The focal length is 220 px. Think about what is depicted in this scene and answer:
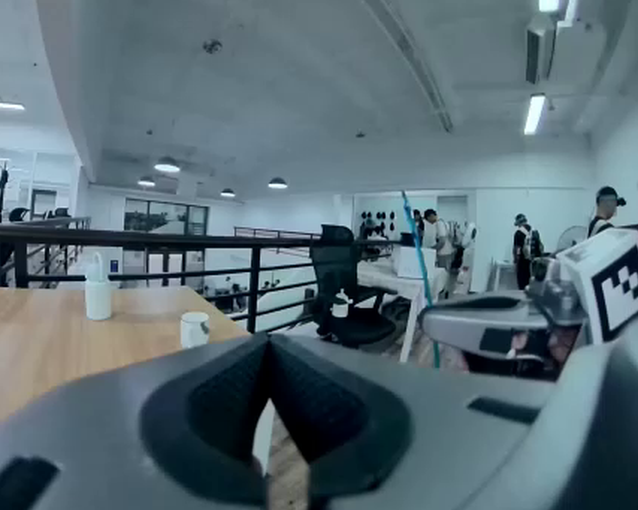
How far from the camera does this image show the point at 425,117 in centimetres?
428.3

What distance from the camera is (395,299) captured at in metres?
3.669

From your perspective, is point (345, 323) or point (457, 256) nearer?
point (345, 323)

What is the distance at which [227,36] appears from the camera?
6.309 feet

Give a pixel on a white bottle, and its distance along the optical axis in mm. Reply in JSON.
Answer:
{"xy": [99, 290], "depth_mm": 498}

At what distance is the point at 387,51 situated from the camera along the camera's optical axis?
2.422 meters

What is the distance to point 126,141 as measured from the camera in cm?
400.5

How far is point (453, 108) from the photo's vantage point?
346.7 centimetres

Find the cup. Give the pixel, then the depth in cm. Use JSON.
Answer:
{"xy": [194, 328], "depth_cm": 50.5}

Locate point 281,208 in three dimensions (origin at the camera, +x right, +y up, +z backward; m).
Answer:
(-1.058, 1.334, -6.321)

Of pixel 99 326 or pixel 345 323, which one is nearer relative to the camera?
pixel 99 326

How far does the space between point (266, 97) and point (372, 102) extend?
203.9 centimetres

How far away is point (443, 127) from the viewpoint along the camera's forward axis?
432.9cm

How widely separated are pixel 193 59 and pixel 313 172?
4.239 meters

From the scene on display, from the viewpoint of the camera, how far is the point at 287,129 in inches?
187.77

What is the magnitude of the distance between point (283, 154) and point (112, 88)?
15.425 feet

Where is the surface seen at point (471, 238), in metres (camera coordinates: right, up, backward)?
(2.423, 0.202, -3.369)

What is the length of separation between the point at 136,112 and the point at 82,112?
240.8 cm

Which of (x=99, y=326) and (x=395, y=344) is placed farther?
(x=395, y=344)
